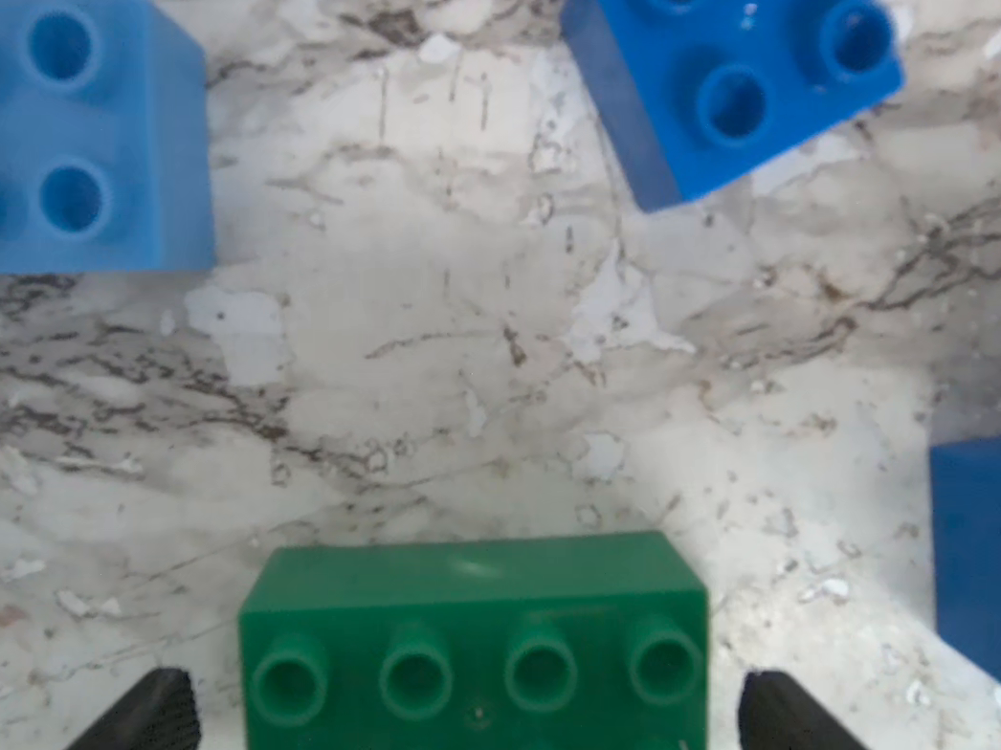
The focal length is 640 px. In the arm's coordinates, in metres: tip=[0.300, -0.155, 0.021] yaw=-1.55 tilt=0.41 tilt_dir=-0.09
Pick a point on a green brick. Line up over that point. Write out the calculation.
Green brick: at (472, 688)
Spot straight below the gripper: (459, 697)
Error right in the picture ≈ 0.001 m
Error up in the picture ≈ 0.007 m
Picture right, in the arm's axes = (cos(yaw), sin(yaw)) = (cos(-1.55), sin(-1.55)) = (0.021, -1.000)
Picture up, in the arm's axes = (-sin(yaw), cos(yaw)) = (1.000, 0.021)
Move = error right × picture right + error up × picture up = 0.001 × (0.021, -1.000) + 0.007 × (1.000, 0.021) = (0.007, -0.001) m
New position = tip + move = (0.300, -0.155) + (0.007, -0.001) = (0.307, -0.156) m
Length of the move = √(0.007² + (-0.001)²) = 0.007 m
Already lined up (within 0.02 m)? 0.007 < 0.02, so yes
